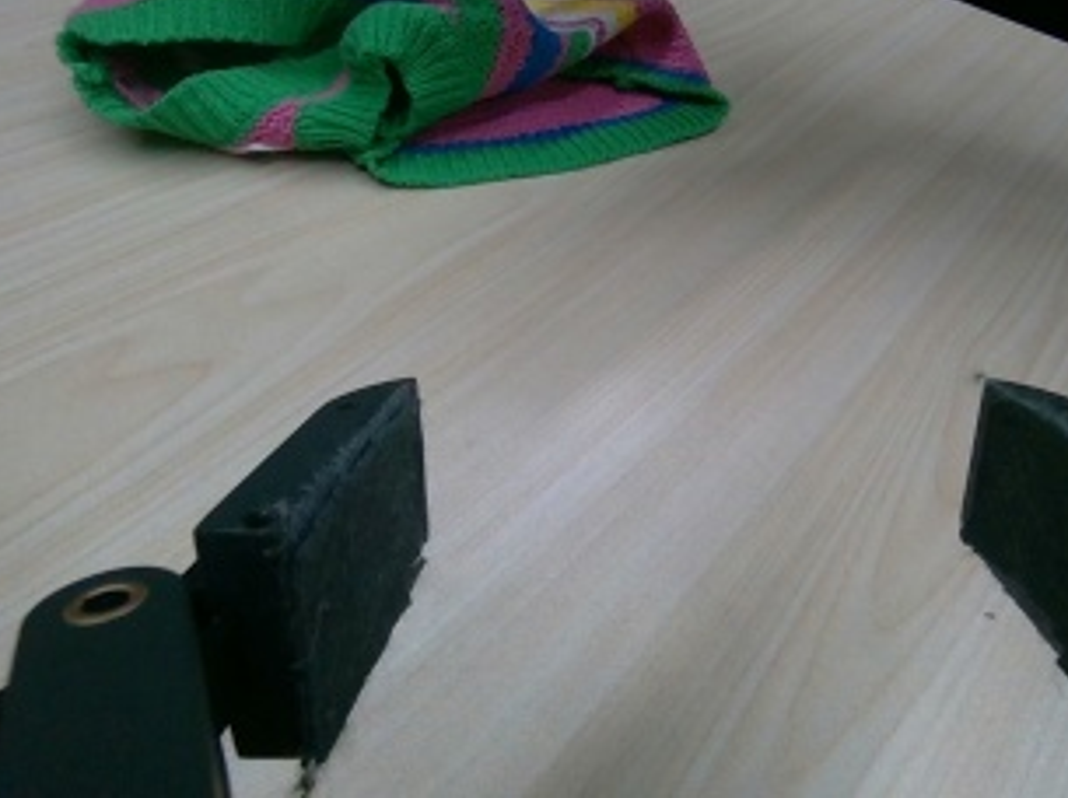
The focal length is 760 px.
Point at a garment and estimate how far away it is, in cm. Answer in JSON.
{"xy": [397, 64], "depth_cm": 24.1}
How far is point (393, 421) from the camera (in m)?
0.084
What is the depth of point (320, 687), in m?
0.068
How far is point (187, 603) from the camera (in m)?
0.062
